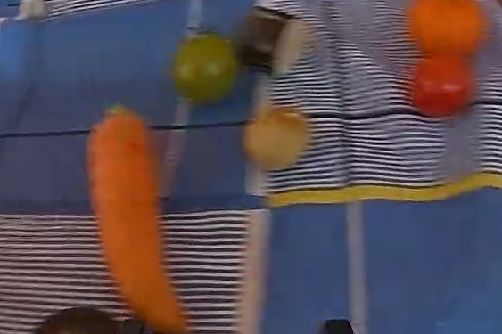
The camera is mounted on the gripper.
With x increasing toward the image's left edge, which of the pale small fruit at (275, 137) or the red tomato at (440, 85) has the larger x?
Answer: The pale small fruit
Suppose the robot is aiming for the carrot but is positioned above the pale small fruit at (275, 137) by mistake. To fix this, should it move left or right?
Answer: Left
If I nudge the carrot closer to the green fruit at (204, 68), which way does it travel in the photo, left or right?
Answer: Right
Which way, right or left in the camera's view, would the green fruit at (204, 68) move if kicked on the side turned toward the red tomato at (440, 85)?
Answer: Left
